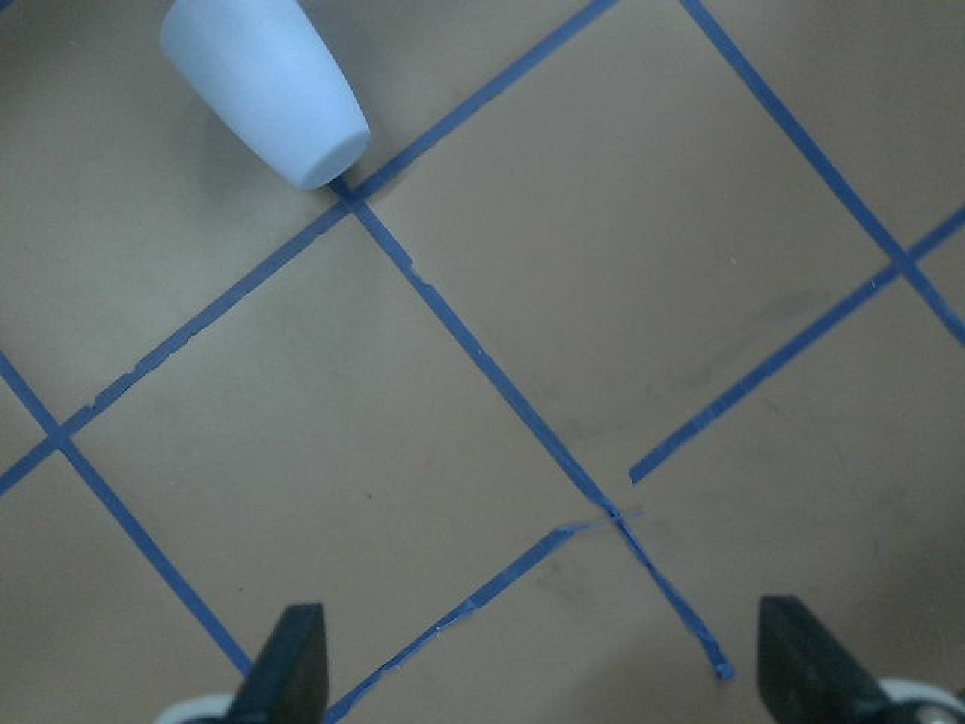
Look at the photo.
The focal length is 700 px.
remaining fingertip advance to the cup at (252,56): 22.6 centimeters.
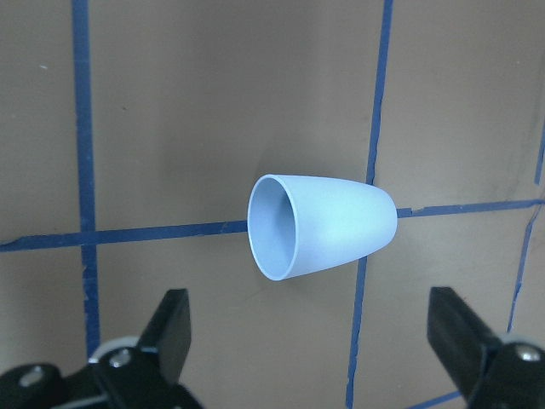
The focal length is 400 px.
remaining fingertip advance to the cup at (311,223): 11.1 centimeters.
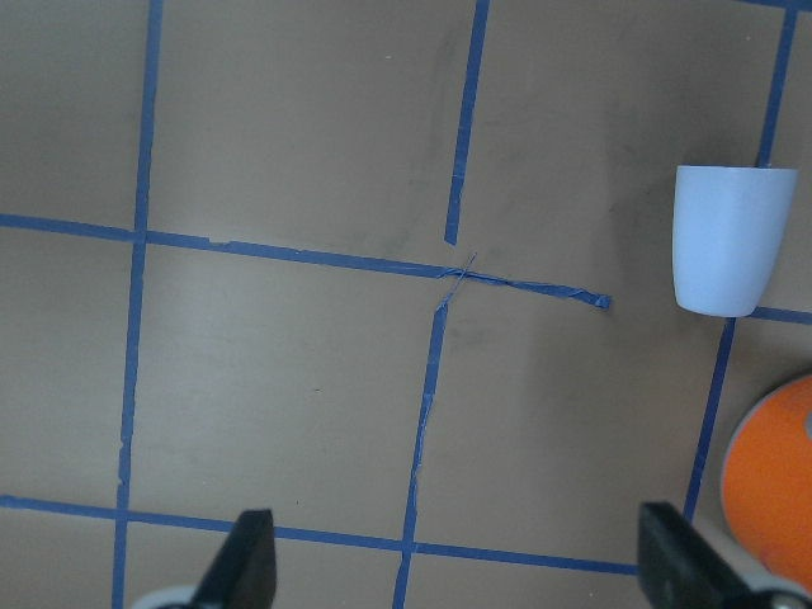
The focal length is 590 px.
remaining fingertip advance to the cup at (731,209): 25.8 centimeters.
